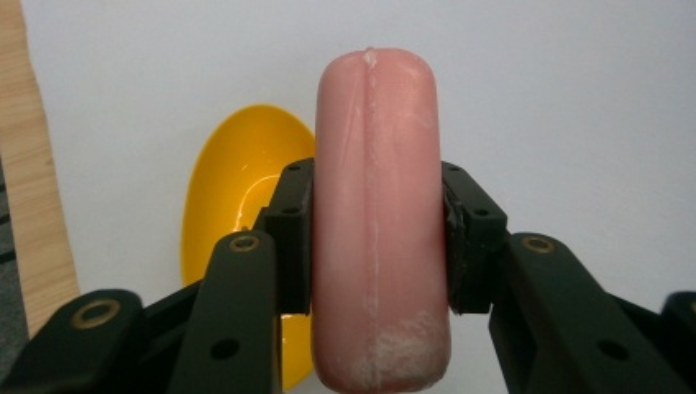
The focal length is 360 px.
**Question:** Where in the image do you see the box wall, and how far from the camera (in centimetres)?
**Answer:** The camera can't see the box wall from here.

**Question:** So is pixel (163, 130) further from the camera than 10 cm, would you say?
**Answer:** Yep

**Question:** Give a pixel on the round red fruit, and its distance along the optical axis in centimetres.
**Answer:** This image doesn't seem to have a round red fruit in it.

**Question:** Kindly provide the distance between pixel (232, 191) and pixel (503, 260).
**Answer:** 14.2 cm

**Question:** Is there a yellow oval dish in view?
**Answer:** Yep

